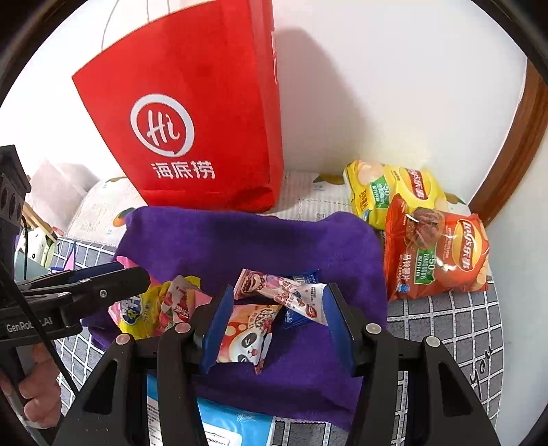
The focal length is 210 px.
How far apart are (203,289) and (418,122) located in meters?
0.398

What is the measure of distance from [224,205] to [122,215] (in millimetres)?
229

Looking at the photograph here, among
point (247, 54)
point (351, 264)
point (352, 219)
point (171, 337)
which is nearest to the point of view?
point (171, 337)

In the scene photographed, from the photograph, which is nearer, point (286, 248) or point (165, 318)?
point (165, 318)

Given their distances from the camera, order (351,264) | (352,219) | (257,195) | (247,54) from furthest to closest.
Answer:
(257,195) → (352,219) → (351,264) → (247,54)

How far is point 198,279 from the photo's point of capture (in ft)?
0.778

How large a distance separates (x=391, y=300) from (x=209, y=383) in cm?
21.9

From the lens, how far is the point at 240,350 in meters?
0.158

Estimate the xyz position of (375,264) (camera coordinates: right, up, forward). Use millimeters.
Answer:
(104, -32, 206)

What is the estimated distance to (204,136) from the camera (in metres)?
0.187

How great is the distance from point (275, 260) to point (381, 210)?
147 mm

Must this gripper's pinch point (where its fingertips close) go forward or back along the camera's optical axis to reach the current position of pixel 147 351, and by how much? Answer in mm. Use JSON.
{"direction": "back", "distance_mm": 67}

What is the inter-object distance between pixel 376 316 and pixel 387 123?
0.277 m

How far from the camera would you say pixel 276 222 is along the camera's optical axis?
250mm

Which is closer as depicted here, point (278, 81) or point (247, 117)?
point (247, 117)

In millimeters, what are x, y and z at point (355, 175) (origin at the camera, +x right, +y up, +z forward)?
(109, 82, 278)

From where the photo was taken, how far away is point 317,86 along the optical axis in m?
0.236

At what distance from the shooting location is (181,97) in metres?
0.149

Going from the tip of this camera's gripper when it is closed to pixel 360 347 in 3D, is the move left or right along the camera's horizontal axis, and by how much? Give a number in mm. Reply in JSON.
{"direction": "right", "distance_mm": 31}

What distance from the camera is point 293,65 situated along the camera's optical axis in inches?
8.41

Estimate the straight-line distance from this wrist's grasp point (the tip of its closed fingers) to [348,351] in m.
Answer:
0.065

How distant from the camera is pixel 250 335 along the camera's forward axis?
0.166m

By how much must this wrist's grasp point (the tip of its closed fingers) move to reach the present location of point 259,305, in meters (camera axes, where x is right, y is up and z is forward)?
(-0.019, -0.031, 0.060)

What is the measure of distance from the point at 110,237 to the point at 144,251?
0.401ft

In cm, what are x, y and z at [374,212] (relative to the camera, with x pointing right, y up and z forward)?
(12.0, 2.6, 24.3)

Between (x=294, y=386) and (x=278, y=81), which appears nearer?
(x=294, y=386)

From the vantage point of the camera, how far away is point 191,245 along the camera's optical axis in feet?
0.868
